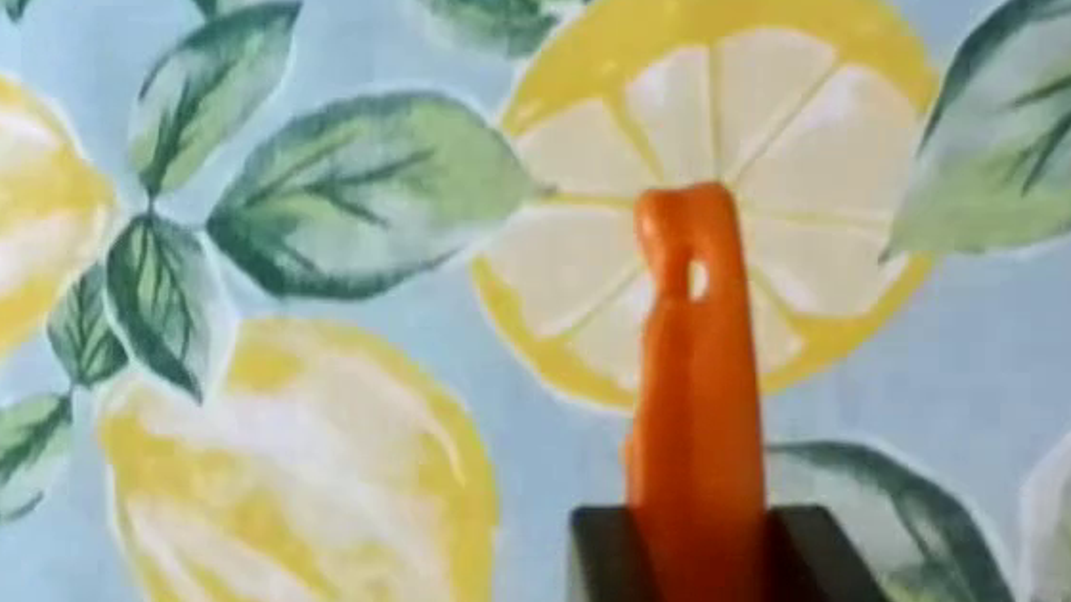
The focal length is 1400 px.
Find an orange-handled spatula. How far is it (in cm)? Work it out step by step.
Position in the image: (699, 457)
Opposite edges: (632, 513), (764, 504)
Apparent size = √((764 − 632)² + (513 − 504)²) = 132 px
True size ≈ 1.5 cm
Distance from the camera = focal length × true size ÷ apparent size = 1400 × 1.5 ÷ 132 = 15.9 cm
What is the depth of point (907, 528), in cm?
21.0
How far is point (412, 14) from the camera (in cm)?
24.9
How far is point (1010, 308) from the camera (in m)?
0.208
